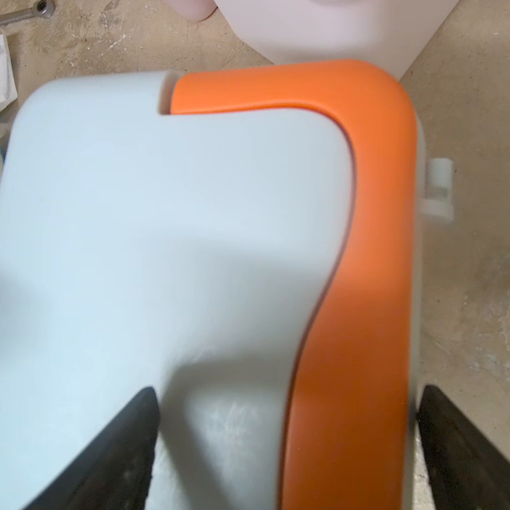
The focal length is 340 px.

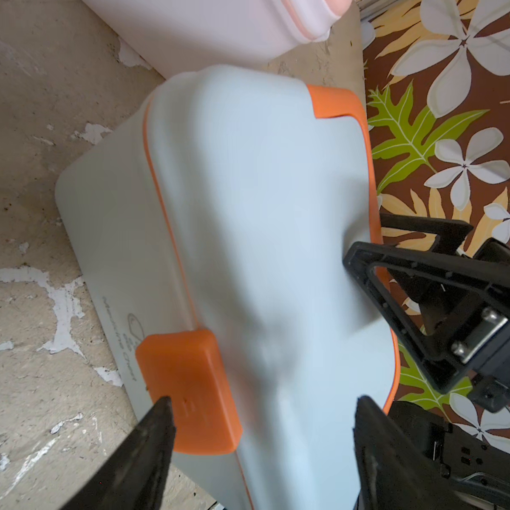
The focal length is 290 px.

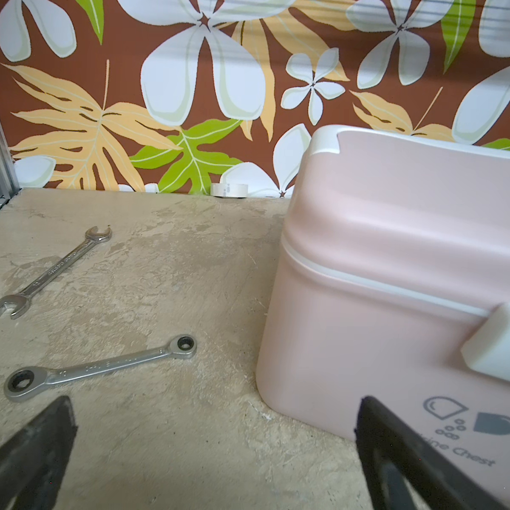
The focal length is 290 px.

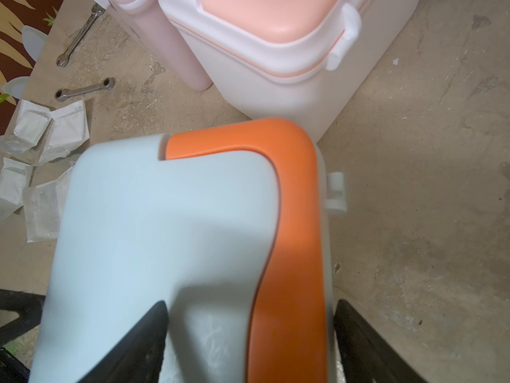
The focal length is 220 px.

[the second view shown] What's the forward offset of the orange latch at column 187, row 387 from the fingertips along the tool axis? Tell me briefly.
Roughly 18 mm ahead of the tips.
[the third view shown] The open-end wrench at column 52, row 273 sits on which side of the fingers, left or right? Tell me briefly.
Pretty sure it's left.
